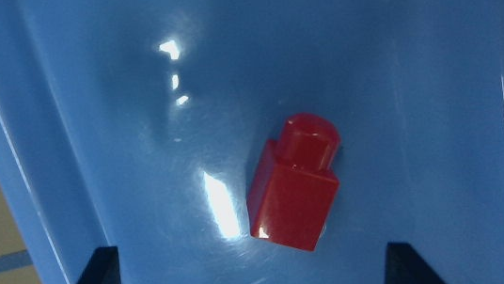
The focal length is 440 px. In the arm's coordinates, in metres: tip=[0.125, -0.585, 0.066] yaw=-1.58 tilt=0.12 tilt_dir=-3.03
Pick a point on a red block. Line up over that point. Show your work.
Red block: at (295, 185)
Going straight down, the gripper lands at: (239, 181)
Offset right in the picture ≈ 0.023 m
Offset up in the picture ≈ 0.011 m
Picture right, in the arm's axes = (cos(yaw), sin(yaw)) = (cos(-1.58), sin(-1.58)) = (-0.009, -1.000)
Picture up, in the arm's axes = (-sin(yaw), cos(yaw)) = (1.000, -0.009)
Move = offset right · picture right + offset up · picture up = 0.023 · (-0.009, -1.000) + 0.011 · (1.000, -0.009) = (0.011, -0.023) m
New position = tip + move = (0.125, -0.585) + (0.011, -0.023) = (0.136, -0.608) m
Distance to move = √(0.011² + (-0.023)²) = 0.025 m
Lined up to begin with (within 0.02 m)? 0.025 ≥ 0.02, so no
